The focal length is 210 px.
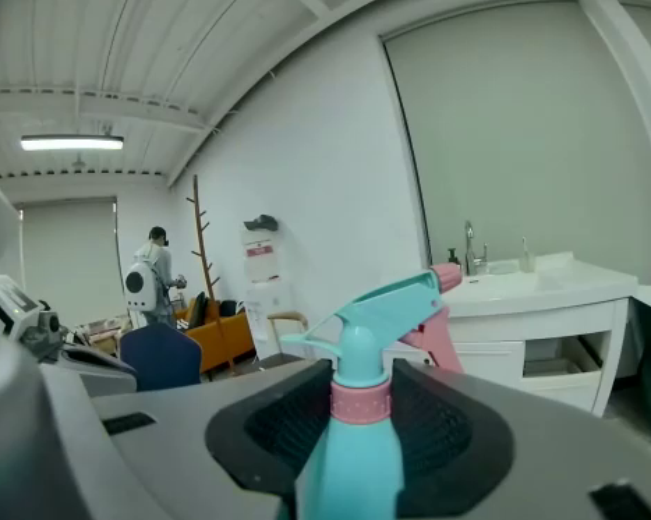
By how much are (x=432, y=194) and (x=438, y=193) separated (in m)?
0.03

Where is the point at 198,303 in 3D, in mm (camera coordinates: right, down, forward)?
(-1514, 504, 2381)

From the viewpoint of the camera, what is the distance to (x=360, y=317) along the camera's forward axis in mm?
100

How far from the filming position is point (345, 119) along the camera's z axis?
123.6 cm

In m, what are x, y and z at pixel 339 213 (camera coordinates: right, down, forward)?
(0.086, -0.298, 1.343)

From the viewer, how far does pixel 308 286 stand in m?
1.59

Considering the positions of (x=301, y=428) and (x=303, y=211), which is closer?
(x=301, y=428)

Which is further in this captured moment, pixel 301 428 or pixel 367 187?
pixel 367 187

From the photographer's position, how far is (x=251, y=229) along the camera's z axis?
1.56 metres

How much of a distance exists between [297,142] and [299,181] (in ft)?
1.03

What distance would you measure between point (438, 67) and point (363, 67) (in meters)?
0.50

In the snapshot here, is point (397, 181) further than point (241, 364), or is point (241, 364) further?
point (241, 364)

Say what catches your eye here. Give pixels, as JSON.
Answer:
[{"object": "spray bottle", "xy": [350, 492]}]

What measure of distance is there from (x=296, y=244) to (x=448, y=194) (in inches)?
43.75

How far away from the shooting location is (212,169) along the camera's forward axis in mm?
2385

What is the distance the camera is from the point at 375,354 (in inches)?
3.79

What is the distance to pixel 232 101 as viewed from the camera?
71.91 inches

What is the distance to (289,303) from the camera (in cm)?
167.3
